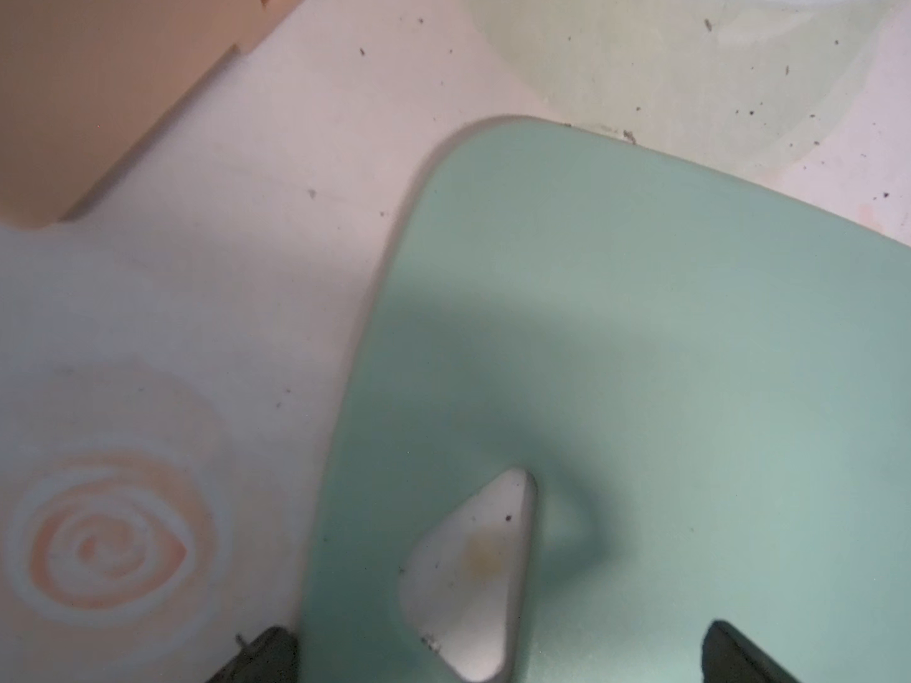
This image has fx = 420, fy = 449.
Input: Does the mint-green plastic cutting board at column 795, row 424 lie closer than 20 cm to the tips of the claw? (Y/N)
Output: Y
